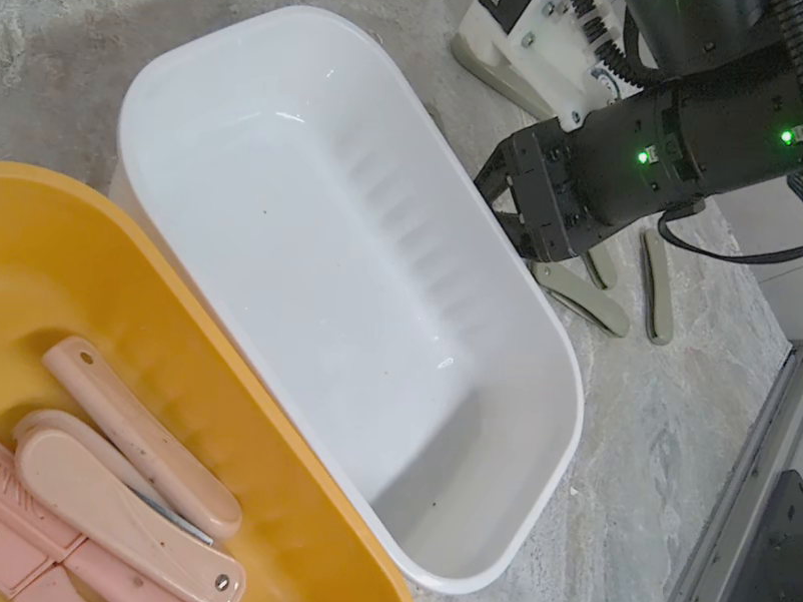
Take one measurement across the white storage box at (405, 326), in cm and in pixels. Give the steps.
Actual size: about 24.5 cm
Edge pixels: (188, 44), (543, 505)
Size in pixels = sqrt((543 - 188)^2 + (505 - 44)^2) = 582 px
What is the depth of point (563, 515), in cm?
40.3
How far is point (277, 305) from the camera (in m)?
0.326
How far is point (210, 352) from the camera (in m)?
0.238
